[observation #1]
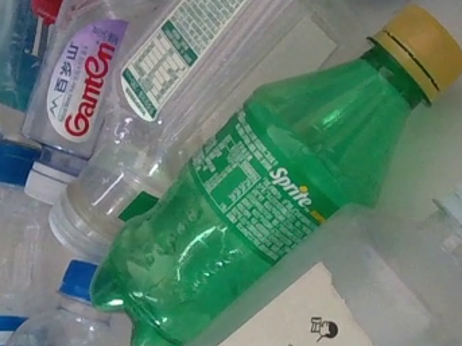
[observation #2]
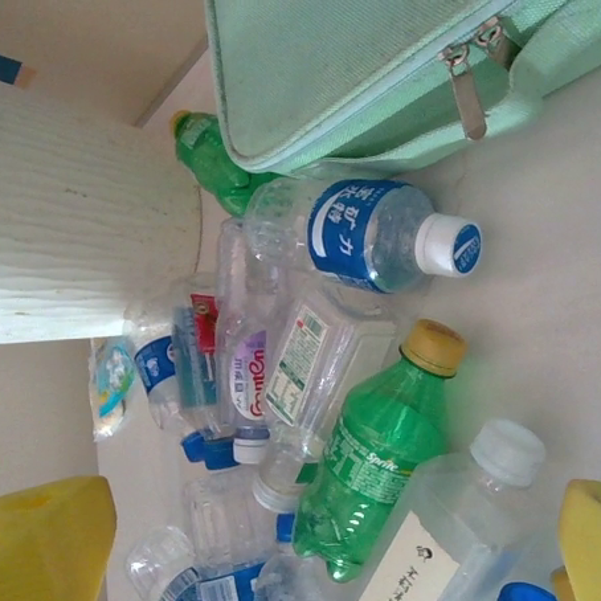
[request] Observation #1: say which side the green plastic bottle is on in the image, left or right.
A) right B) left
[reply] A)
